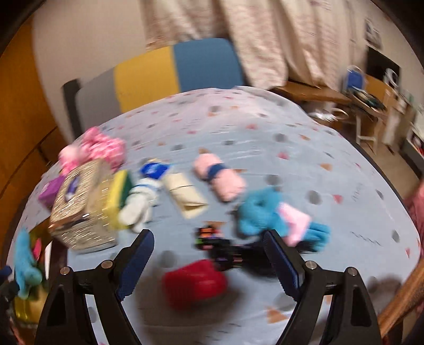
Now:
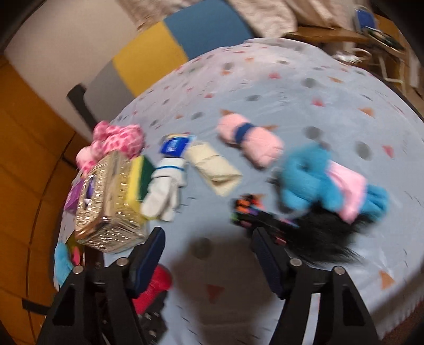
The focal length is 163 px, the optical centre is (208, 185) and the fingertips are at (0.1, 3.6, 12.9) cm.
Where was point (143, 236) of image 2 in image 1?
[113, 241]
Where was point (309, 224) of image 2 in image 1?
[259, 247]
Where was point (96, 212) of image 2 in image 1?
[77, 209]
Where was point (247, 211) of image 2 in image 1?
[209, 236]
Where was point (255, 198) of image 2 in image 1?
[216, 226]
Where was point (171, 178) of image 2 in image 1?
[148, 196]
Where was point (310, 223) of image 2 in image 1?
[260, 246]
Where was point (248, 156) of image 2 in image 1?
[216, 191]
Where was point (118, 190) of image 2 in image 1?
[99, 195]
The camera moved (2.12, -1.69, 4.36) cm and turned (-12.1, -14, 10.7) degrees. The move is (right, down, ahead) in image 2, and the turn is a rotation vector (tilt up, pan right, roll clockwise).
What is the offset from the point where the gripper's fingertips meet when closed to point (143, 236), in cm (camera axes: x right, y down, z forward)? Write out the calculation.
Match in image 1: (113, 241)
Lens distortion: too large to triangulate
Depth ≈ 24.3 cm
Right of the camera ≈ -10.7 cm
Down from the camera ≈ 8.3 cm
From the fingertips = (right, down, depth) − fingertips = (-10.7, 8.3, 24.3) − (0.1, 3.6, 12.9) = (-10.8, 4.7, 11.4) cm
Between the fingers? no
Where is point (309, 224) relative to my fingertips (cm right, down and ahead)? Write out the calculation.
Match in image 1: (259, 247)
Lens distortion: large, but it has little effect on this depth
Without the rotation = (259, 247) rotated by (12.1, 14, -10.7) degrees = (312, 200)
Disparity in y = 200 − 224 = -24 px
Pixels from centre = 200 − 185 = 15 px
Depth = (focal length × move down − pixels from centre × move ahead) ÷ disparity = (163 × (-1.69) − 15 × 4.36) ÷ (-24) = (-275.47 − 65.4) ÷ (-24) = -340.87 ÷ (-24) = 14.2 cm
Right of the camera ≈ 10.5 cm
Down from the camera ≈ 4.1 cm
From the fingertips = (right, down, depth) − fingertips = (10.5, 4.1, 14.2) − (0.1, 3.6, 12.9) = (10.4, 0.5, 1.3) cm
Between the fingers? no
